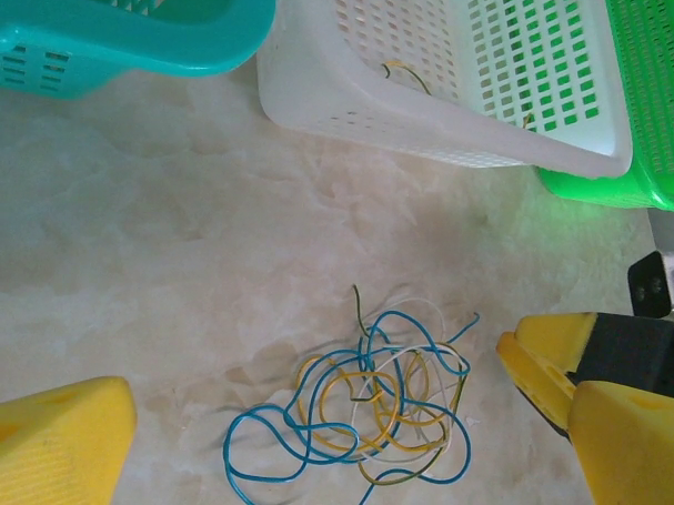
**In the wrist view, how should the gripper be shifted to sit in line with the teal basket @ [74, 28]? [centimeters]**
left 6.1 cm, then up 7.3 cm

**By how much should the gripper move forward to bring its tips level with the teal basket @ [74, 28]? [centimeters]**
3.6 cm

**How far is it from the fingertips to the white basket @ [512, 49]? [centimeters]**
33.7 cm

